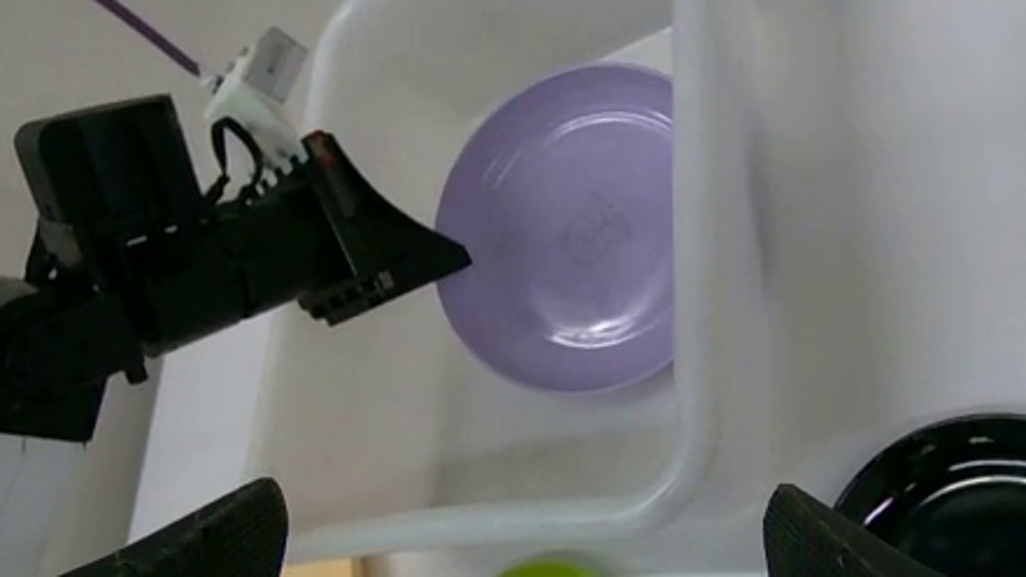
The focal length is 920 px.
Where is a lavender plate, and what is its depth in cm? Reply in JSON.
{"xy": [554, 203], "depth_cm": 58.0}
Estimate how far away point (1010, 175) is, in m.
0.430
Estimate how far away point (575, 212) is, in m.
0.573
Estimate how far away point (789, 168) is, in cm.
51.1
